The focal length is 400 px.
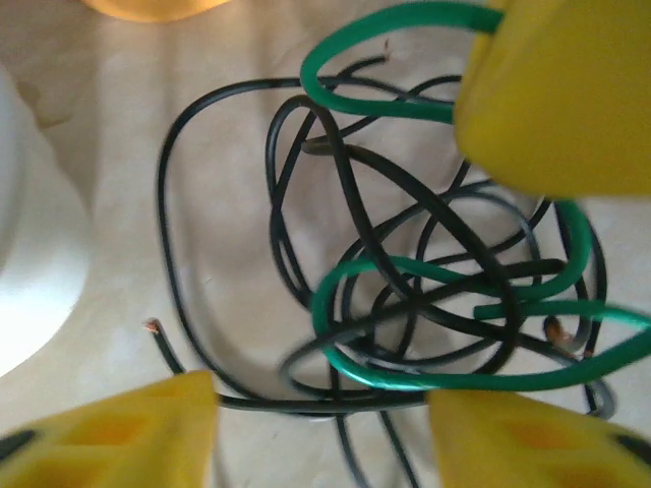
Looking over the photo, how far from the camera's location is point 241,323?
0.447 feet

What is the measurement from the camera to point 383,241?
0.15 metres

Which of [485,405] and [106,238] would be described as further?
[106,238]

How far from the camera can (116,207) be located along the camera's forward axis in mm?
142

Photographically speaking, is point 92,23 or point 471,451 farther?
point 92,23

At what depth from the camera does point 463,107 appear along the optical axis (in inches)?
2.20

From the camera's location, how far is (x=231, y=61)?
162mm

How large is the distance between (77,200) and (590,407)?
0.19 meters

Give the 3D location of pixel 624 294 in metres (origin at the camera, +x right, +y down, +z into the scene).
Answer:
(0.118, 0.018, 0.153)

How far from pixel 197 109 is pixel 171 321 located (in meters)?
0.08

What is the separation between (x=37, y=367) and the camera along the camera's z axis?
12.6 centimetres

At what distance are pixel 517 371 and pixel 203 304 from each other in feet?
0.37

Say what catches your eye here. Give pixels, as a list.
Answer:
- black cables (161,203)

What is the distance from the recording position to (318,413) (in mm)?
127

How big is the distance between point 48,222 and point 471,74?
9.9 cm

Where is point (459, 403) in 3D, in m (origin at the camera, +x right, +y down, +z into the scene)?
(0.027, 0.030, 0.075)

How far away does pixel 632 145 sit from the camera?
1.60 inches

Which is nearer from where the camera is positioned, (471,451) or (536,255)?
(471,451)
